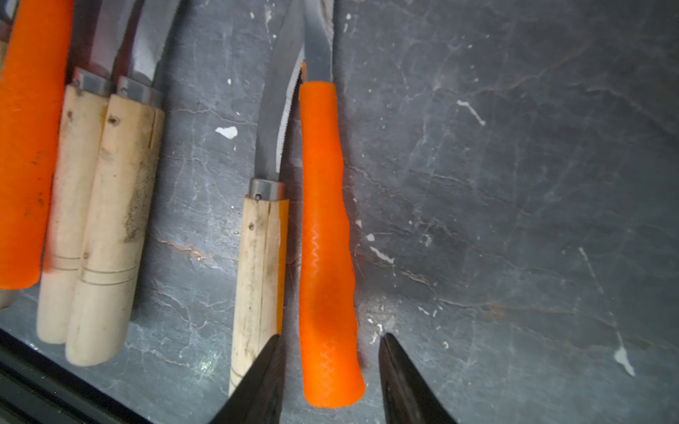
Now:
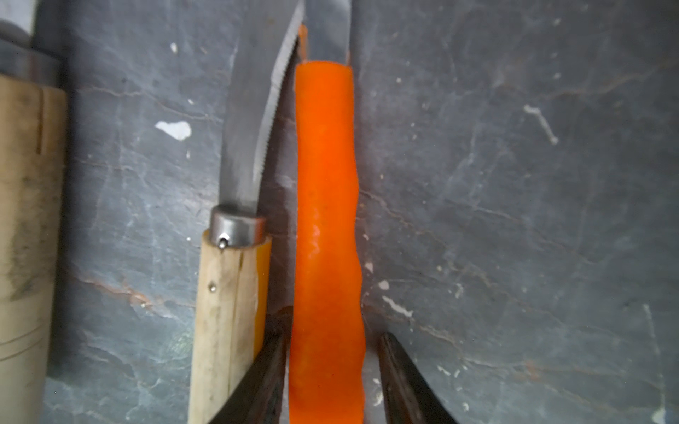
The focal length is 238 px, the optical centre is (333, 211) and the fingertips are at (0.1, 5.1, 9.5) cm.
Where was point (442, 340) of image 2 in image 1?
[419, 283]
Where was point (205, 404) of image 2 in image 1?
[246, 312]
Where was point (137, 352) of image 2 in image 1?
[192, 297]
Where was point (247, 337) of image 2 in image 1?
[273, 265]
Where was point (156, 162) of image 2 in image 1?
[214, 154]
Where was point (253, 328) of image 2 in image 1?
[277, 259]
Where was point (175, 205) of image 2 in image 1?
[225, 182]
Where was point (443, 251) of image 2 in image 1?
[412, 208]
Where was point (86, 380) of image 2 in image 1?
[154, 322]
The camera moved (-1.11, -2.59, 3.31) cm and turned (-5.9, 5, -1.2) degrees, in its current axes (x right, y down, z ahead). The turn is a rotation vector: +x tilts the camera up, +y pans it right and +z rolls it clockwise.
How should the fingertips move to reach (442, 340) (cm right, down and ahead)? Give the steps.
Same point in image 1: (419, 283)
Lens distortion: small
With the camera's turn undone = (419, 283) rotated by (5.9, -5, 1.2) degrees = (393, 257)
Disparity in y = 257 − 340 = -83 px
Pixels from centre = 257 − 211 = 46 px
Depth = (focal length × move down − pixels from centre × move ahead) ÷ disparity = (238 × (-2.59) − 46 × 3.31) ÷ (-83) = (-616.42 − 152.26) ÷ (-83) = -768.68 ÷ (-83) = 9.3 cm
Right of the camera ≈ 4.2 cm
Down from the camera ≈ 4.7 cm
Offset = (right, down, depth) − fingertips = (4.2, 4.7, 9.3) − (0.1, 5.1, 9.5) = (4.1, -0.4, -0.2) cm
Would closing now pinch that exact spot? maybe
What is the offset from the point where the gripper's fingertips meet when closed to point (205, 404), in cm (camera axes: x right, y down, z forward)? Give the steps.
Same point in image 1: (246, 312)
Lens distortion: small
With the camera's turn undone = (246, 312) rotated by (5.9, -5, 1.2) degrees = (224, 285)
Disparity in y = 285 − 404 = -119 px
Pixels from centre = 285 − 211 = 74 px
Depth = (focal length × move down − pixels from centre × move ahead) ÷ disparity = (238 × (-2.59) − 74 × 3.31) ÷ (-119) = (-616.42 − 244.94) ÷ (-119) = -861.36 ÷ (-119) = 7.2 cm
Right of the camera ≈ -3.9 cm
Down from the camera ≈ 5.5 cm
Offset = (right, down, depth) − fingertips = (-3.9, 5.5, 7.2) − (0.1, 5.1, 9.5) = (-4.0, 0.4, -2.3) cm
Would closing now pinch that exact spot? maybe
